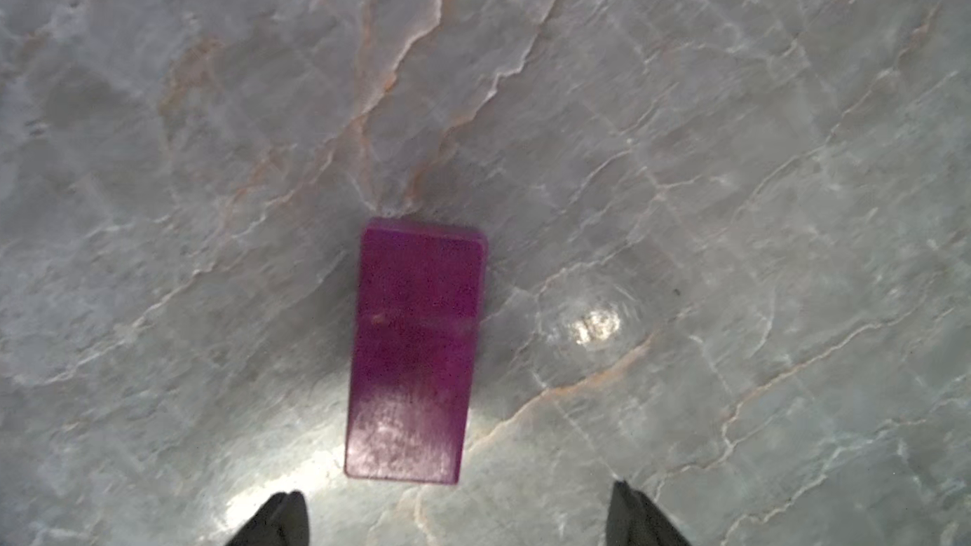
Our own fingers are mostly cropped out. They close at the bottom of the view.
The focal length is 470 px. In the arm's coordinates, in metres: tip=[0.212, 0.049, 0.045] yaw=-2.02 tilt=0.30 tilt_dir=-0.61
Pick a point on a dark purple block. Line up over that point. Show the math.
Dark purple block: pixel (412, 349)
Spot straight below the gripper: (449, 461)
Gap right in the image ≈ -0.009 m
Gap up in the image ≈ 0.028 m
Image right, in the arm's axes = (cos(yaw), sin(yaw)) = (cos(-2.02), sin(-2.02)) = (-0.434, -0.901)
Image up, in the arm's axes = (-sin(yaw), cos(yaw)) = (0.901, -0.434)
Move = gap right × image right + gap up × image up = -0.009 × (-0.434, -0.901) + 0.028 × (0.901, -0.434) = (0.029, -0.004) m
Goal = tip + move = (0.212, 0.049) + (0.029, -0.004) = (0.241, 0.045) m
Distance to move = √(0.029² + (-0.004)²) = 0.029 m
Lined up already (within 0.02 m)? 0.029 ≥ 0.02, so no
